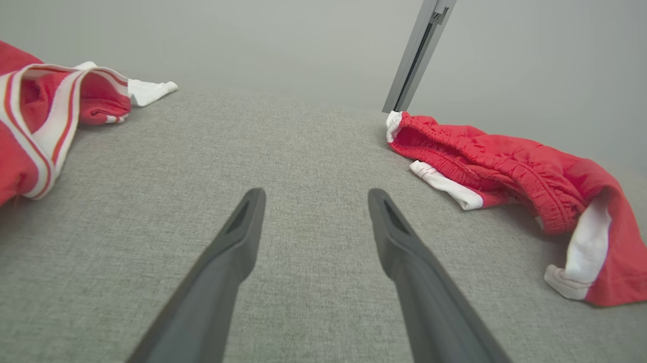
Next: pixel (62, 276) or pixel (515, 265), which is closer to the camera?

pixel (62, 276)

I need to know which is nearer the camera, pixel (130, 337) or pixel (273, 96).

pixel (130, 337)

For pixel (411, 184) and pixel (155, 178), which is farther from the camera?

pixel (411, 184)

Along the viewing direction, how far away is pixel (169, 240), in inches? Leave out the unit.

6.6

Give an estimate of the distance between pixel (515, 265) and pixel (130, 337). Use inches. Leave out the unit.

9.8

